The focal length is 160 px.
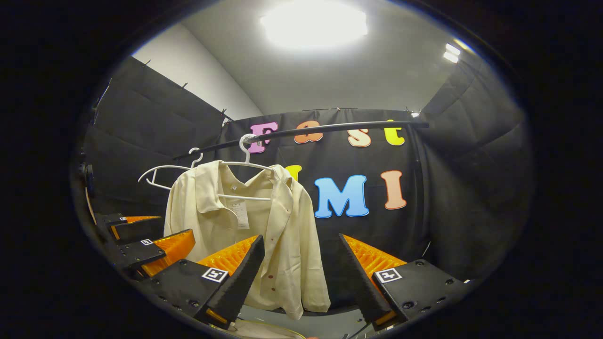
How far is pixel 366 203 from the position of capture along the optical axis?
87.4 cm

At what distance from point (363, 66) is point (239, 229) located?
2.139 m

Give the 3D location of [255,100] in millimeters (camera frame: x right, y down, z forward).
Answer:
(-799, -1364, 2164)

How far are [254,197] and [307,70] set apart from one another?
6.386ft

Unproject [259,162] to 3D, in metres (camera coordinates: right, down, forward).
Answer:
(-0.326, -0.088, 1.103)

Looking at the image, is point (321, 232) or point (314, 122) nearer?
point (321, 232)

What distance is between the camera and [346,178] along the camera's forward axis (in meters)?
0.949

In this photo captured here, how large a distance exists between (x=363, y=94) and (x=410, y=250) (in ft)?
7.404

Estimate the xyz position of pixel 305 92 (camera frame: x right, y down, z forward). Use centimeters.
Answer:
(3.4, -136.4, 196.0)

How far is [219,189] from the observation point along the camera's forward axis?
32.0 cm

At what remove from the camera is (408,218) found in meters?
0.785

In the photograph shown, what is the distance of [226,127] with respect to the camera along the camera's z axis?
126.7 centimetres

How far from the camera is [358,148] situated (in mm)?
998

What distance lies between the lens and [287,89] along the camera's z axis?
1920 millimetres

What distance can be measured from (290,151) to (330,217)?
0.587 metres

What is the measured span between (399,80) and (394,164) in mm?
1618

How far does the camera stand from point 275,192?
1.204 feet

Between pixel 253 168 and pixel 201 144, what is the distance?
51.0 centimetres

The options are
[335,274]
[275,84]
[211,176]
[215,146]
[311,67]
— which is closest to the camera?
[211,176]

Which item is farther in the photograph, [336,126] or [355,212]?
[355,212]

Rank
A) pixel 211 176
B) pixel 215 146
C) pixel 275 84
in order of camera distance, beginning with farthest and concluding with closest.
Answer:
pixel 275 84, pixel 215 146, pixel 211 176

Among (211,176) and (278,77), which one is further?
(278,77)

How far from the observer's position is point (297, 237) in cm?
36.1
